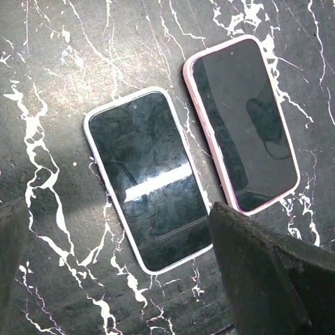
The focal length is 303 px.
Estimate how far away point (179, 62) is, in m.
0.26
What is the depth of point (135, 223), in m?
0.26
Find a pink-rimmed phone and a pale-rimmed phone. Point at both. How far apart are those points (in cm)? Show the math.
Pink-rimmed phone: pixel (244, 125), depth ~ 26.6 cm
Pale-rimmed phone: pixel (150, 178), depth ~ 25.5 cm
Offset across the image ~ 9.6 cm
Depth offset = 26.6 - 25.5 = 1.1 cm
Distance = sqrt(offset across the image**2 + depth offset**2) = sqrt(9.6**2 + 1.1**2) = 9.7 cm
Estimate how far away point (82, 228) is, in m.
0.25
